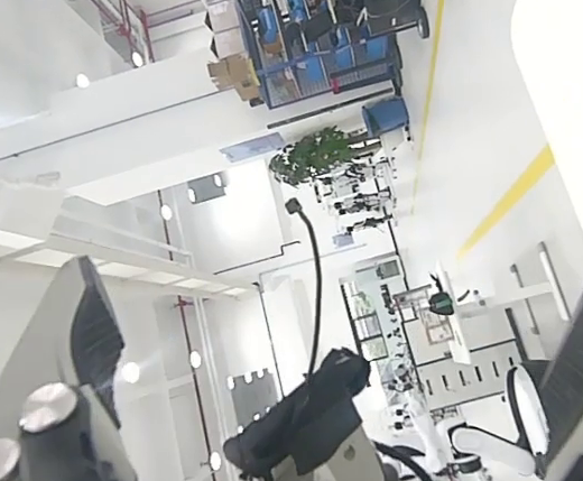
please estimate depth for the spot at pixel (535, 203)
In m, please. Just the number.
2.631
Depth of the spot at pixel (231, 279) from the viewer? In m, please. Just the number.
7.891
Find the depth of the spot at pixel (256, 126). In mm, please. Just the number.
5233
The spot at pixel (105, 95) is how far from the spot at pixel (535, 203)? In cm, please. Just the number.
450.5
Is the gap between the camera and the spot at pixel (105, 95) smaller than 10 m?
yes
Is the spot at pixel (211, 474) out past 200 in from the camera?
yes
